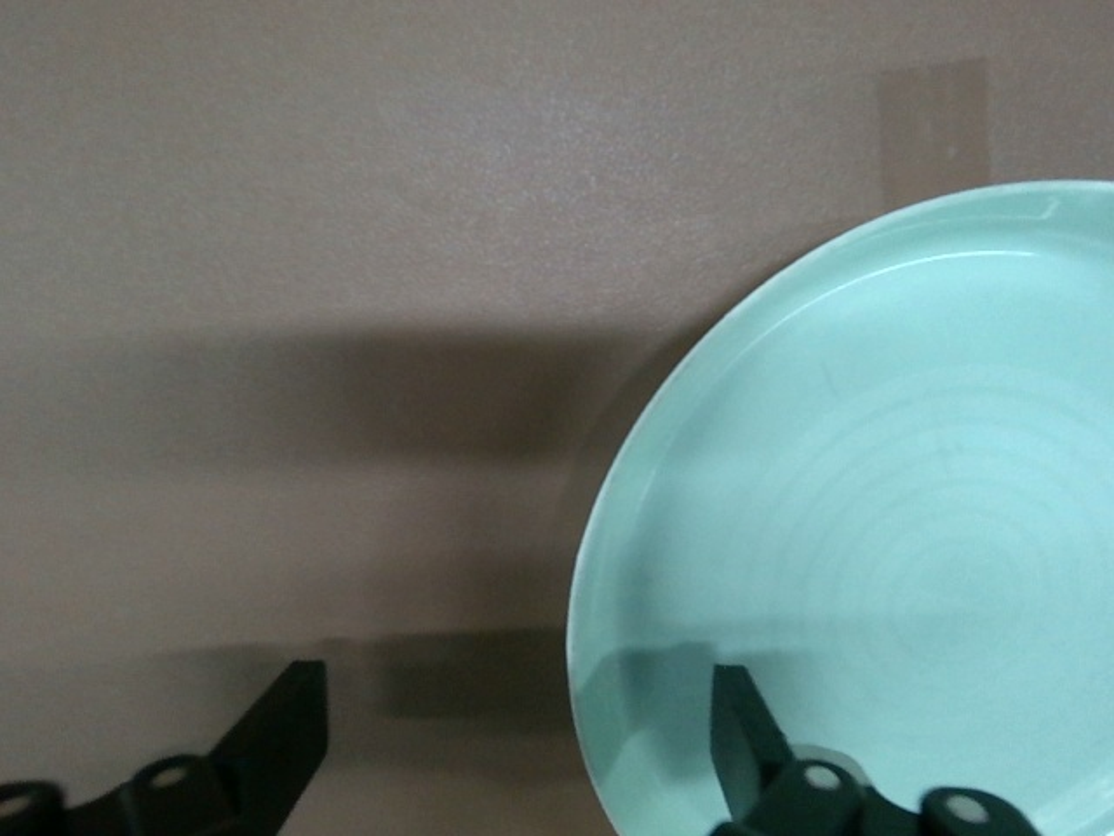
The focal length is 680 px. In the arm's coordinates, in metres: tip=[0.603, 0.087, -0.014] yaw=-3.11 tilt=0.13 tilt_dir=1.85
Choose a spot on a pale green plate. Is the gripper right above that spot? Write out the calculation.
Pale green plate: pixel (857, 505)
Going straight down, the gripper lands at: (520, 680)
Offset right in the picture: about 0.076 m
Offset up in the picture: about 0.045 m
Picture right, in the arm's axes = (cos(yaw), sin(yaw)) = (cos(-3.11), sin(-3.11)) = (-1.000, -0.032)
Picture up, in the arm's axes = (-sin(yaw), cos(yaw)) = (0.032, -1.000)
Move = offset right * picture right + offset up * picture up = 0.076 * (-1.000, -0.032) + 0.045 * (0.032, -1.000) = (-0.075, -0.047) m
New position = tip + move = (0.603, 0.087) + (-0.075, -0.047) = (0.528, 0.040) m
Distance to move = sqrt((-0.075)^2 + (-0.047)^2) = 0.089 m
Lined up (within 0.02 m)? 0.089 >= 0.02, so no
